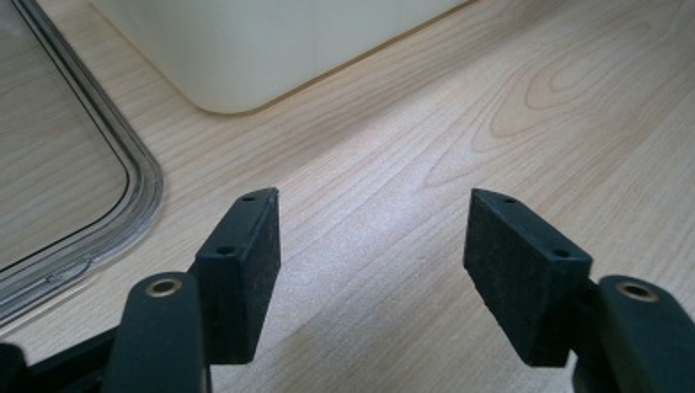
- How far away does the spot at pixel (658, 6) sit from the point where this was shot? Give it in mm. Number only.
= 257
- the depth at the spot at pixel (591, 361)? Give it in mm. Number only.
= 65
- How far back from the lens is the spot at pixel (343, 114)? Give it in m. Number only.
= 0.182
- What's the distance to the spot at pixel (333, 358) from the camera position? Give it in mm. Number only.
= 114
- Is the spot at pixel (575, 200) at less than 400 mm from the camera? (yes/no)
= yes
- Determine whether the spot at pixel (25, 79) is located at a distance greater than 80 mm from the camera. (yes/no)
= yes
